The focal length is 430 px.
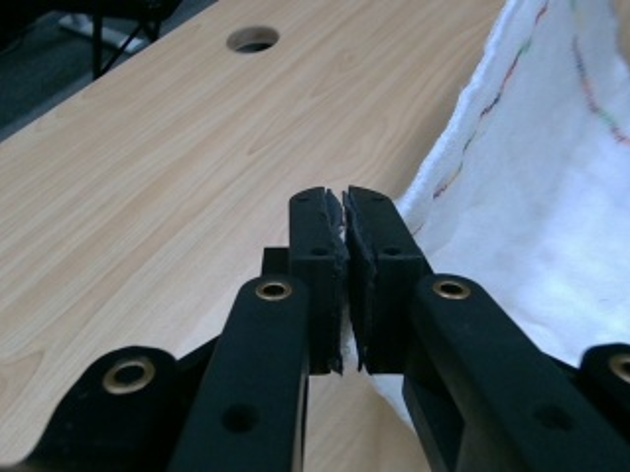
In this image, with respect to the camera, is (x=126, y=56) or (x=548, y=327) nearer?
(x=548, y=327)

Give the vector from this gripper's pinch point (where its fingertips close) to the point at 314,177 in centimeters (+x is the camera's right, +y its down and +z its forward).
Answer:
(-0.9, -4.0, 17.0)

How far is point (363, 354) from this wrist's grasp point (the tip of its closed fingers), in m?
0.032

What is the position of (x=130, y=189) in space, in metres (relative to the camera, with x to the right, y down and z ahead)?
(-0.125, -0.031, 0.287)

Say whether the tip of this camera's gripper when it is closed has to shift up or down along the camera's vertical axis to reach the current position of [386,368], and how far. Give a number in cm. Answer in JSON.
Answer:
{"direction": "down", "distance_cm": 2.5}

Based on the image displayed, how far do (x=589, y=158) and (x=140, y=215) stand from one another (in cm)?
28.6

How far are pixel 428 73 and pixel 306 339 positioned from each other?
1.065ft

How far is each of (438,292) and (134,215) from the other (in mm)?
241

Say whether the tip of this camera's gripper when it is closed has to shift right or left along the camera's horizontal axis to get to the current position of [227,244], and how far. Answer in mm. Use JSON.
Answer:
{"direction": "left", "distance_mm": 60}

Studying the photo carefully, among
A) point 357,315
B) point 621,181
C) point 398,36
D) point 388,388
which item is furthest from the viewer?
point 398,36

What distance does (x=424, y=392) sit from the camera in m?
0.080

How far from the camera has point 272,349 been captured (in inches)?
2.47

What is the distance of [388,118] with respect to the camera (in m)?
0.312

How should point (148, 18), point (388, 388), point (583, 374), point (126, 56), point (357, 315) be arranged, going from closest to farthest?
point (583, 374) < point (357, 315) < point (388, 388) < point (148, 18) < point (126, 56)

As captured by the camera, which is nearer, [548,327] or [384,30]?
[548,327]

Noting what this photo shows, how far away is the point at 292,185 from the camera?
278mm

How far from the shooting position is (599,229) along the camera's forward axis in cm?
24.0

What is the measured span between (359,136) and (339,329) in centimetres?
23.4

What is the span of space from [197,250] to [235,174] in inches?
2.53

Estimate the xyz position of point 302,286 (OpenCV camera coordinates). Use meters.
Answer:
(-0.002, 0.009, 0.078)

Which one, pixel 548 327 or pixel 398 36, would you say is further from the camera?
pixel 398 36

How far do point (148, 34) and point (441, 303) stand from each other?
122.7 centimetres

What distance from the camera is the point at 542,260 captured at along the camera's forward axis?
0.754 feet

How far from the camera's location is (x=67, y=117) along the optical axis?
34.3cm

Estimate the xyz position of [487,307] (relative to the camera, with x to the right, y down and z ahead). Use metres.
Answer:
(0.029, 0.012, 0.072)

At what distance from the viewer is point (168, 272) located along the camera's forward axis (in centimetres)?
24.4

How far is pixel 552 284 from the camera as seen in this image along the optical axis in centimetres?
22.2
